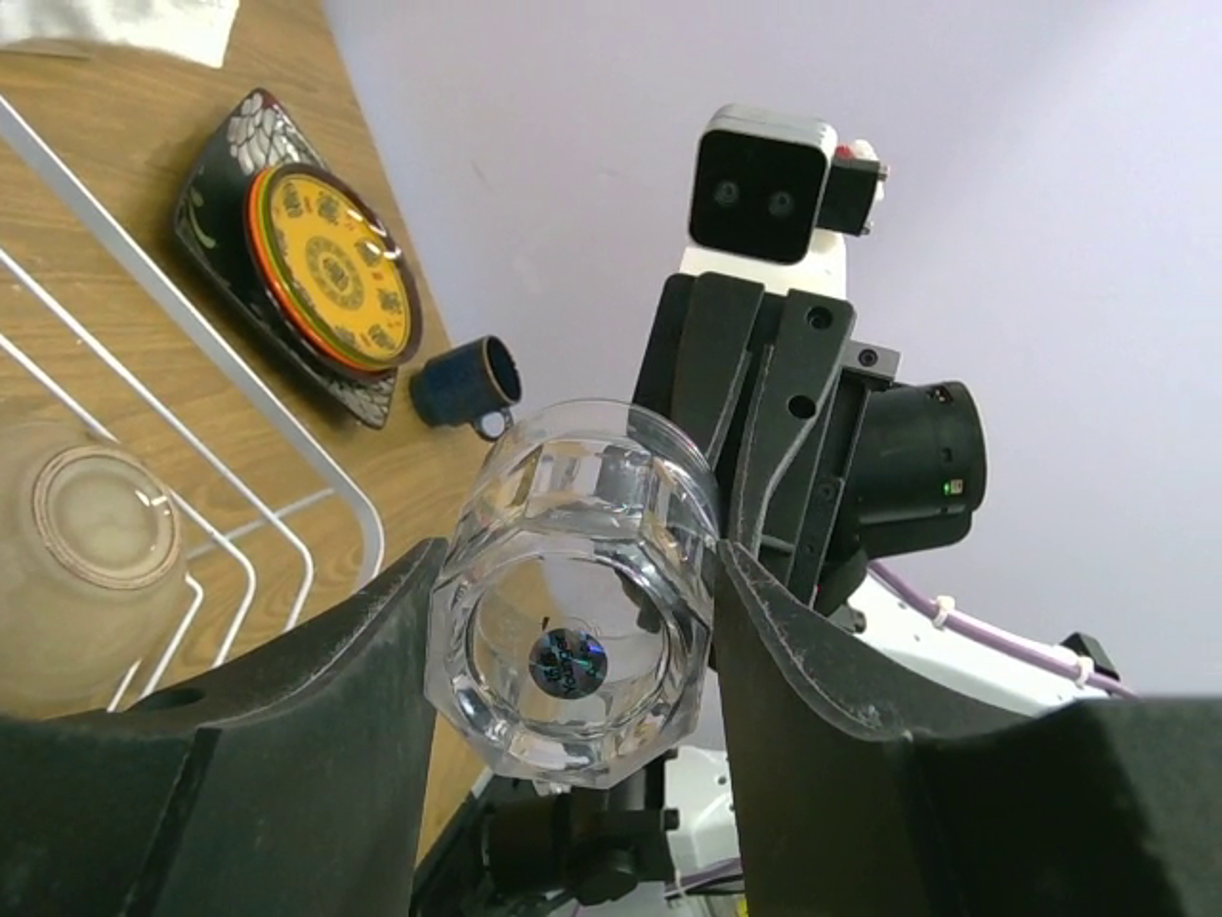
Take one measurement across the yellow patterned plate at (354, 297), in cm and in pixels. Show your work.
Real size ≈ 14.9 cm
Edge pixels: (285, 165), (385, 367)
Size in the image = √((385 - 285)² + (367 - 165)²) = 225 px
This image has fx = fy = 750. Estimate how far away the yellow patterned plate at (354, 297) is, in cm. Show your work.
Depth = focal length × real size / size in the image = 750 × 14.9 / 225 = 49.7 cm
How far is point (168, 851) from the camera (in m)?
0.057
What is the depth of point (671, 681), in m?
0.128
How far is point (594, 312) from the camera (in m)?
0.748
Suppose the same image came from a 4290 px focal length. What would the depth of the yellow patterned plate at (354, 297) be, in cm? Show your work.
Depth = focal length × real size / size in the image = 4290 × 14.9 / 225 = 284.1 cm
